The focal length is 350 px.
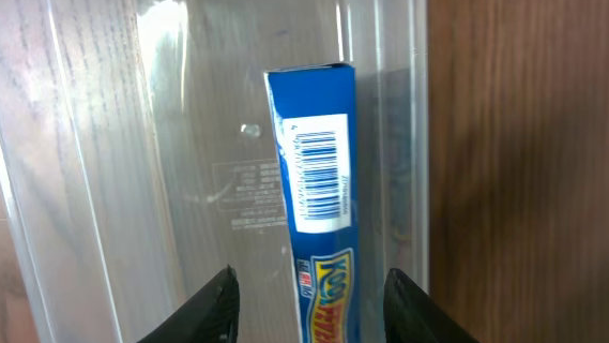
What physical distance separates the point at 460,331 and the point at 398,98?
16.5 centimetres

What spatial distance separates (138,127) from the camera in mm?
203

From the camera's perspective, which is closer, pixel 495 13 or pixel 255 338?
pixel 495 13

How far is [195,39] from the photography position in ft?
0.638

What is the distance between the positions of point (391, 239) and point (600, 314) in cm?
17.0

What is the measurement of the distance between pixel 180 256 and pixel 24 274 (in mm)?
97

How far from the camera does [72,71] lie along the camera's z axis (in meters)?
0.195

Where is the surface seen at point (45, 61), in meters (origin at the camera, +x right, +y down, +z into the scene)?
(-0.144, -0.061, 0.193)

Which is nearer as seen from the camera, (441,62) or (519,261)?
(441,62)

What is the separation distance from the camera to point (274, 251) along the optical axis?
0.223 metres

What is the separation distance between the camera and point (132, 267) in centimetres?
22.1

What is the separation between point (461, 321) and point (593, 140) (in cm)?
14.8

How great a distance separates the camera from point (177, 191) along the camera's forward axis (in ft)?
0.696

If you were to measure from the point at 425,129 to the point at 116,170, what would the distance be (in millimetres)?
188

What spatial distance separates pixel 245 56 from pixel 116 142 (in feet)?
0.298

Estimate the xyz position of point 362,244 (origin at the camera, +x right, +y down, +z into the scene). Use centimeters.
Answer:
(3.8, 4.8, 22.5)

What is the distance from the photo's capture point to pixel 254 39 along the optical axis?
0.642 feet

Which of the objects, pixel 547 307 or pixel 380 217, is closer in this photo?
pixel 380 217

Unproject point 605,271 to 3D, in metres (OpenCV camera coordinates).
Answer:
(0.212, 0.071, 0.238)

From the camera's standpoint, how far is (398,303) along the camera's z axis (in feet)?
0.261

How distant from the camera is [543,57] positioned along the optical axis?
0.206m
